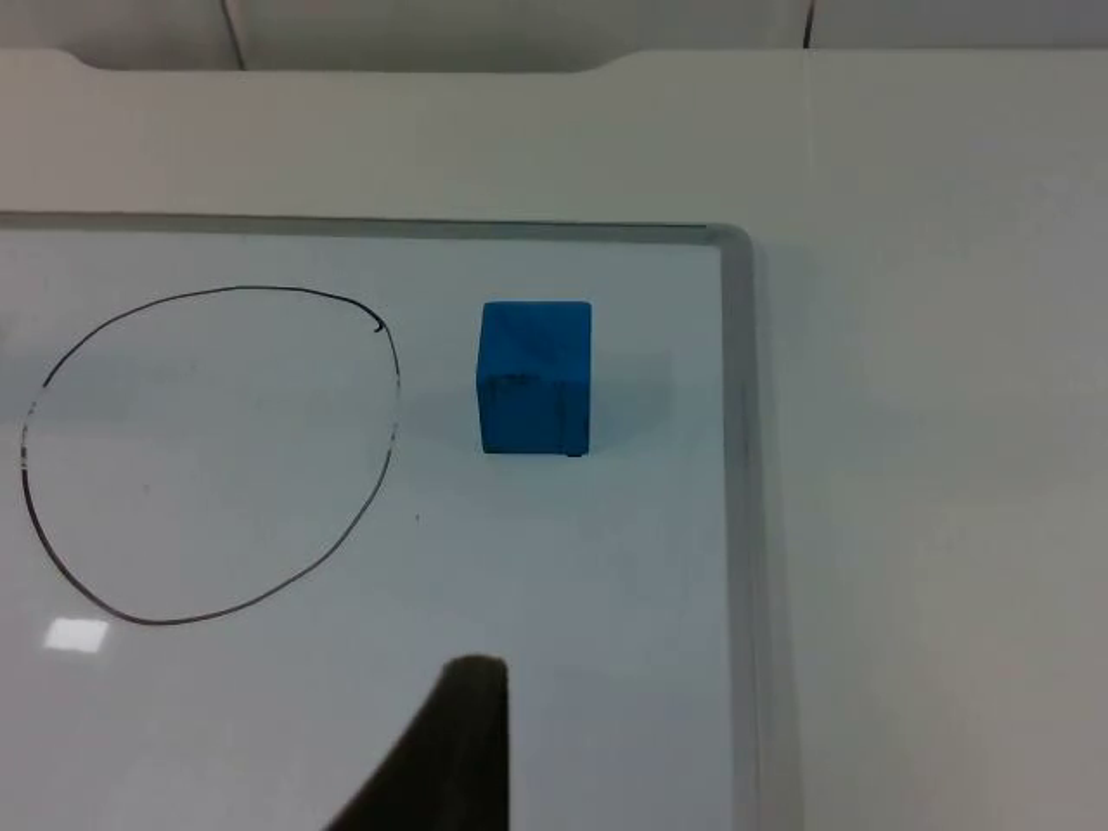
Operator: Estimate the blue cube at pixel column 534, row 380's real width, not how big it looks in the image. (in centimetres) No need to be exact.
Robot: It measures about 5 cm.
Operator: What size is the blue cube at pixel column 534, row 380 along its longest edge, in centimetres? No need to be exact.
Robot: It measures roughly 7 cm.
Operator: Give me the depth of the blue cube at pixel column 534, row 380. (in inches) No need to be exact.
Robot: Roughly 18 in from the viewpoint.
